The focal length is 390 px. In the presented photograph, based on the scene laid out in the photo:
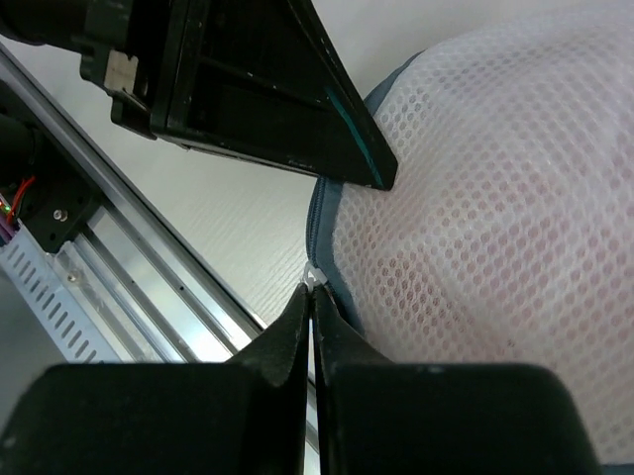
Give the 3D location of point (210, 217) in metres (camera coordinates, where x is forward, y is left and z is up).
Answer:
(0.290, 0.078, 0.016)

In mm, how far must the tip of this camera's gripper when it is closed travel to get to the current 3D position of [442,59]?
112

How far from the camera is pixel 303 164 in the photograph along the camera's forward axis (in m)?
0.145

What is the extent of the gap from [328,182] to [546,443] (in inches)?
5.80

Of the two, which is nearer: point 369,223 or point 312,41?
point 312,41

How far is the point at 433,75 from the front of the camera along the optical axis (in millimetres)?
161

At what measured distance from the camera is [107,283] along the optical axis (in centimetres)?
30.9

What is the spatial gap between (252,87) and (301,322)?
0.271ft

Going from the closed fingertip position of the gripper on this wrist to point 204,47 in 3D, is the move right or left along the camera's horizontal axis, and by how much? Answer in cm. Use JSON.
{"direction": "left", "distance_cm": 3.4}

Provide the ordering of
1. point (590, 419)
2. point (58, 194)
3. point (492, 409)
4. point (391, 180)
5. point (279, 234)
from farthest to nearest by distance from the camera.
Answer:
1. point (58, 194)
2. point (279, 234)
3. point (391, 180)
4. point (590, 419)
5. point (492, 409)

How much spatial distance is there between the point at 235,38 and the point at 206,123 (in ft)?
0.098

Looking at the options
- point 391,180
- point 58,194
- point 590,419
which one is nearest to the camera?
point 590,419

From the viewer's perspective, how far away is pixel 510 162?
0.134m

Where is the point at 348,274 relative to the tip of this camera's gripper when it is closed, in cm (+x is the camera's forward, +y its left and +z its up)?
(1.8, -1.6, 0.5)

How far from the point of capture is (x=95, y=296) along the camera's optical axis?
31.1cm

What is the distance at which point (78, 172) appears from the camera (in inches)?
12.75

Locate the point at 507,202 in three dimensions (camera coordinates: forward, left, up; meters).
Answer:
(0.132, -0.066, 0.012)

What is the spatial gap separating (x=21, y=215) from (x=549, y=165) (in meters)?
0.396

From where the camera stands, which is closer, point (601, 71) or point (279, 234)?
point (601, 71)

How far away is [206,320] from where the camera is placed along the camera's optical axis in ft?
0.915

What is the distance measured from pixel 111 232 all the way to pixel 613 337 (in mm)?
329

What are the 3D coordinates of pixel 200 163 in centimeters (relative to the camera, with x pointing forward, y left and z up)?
(30.0, 8.9, 5.8)

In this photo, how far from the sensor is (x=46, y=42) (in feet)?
0.432

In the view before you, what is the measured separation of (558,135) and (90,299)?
33.2 centimetres

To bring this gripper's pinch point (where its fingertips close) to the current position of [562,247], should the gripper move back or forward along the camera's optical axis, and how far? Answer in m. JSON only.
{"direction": "back", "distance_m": 0.026}

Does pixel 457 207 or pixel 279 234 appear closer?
pixel 457 207

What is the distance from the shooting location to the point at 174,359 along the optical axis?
282mm
